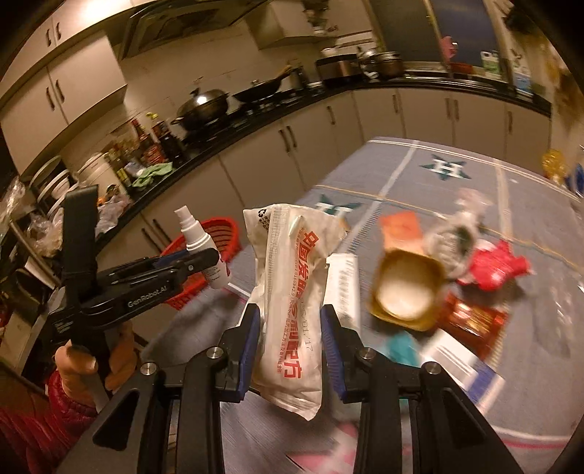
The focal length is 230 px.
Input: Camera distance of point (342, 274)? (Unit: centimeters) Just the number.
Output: 23.4
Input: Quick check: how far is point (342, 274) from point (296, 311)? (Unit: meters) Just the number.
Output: 0.133
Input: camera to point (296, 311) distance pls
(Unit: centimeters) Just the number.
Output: 11.2
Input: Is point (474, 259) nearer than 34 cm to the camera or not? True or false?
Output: true
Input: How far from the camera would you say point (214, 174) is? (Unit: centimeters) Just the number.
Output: 85.8
